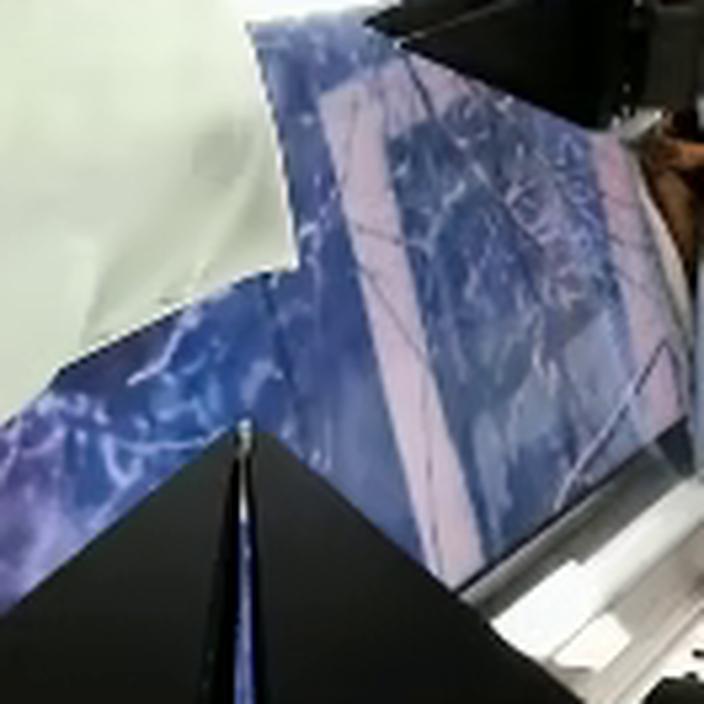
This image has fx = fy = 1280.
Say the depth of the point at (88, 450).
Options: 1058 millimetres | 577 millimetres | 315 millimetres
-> 577 millimetres
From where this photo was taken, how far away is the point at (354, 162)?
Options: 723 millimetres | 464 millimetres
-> 723 millimetres
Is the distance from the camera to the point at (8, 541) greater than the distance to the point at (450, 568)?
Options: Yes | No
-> No
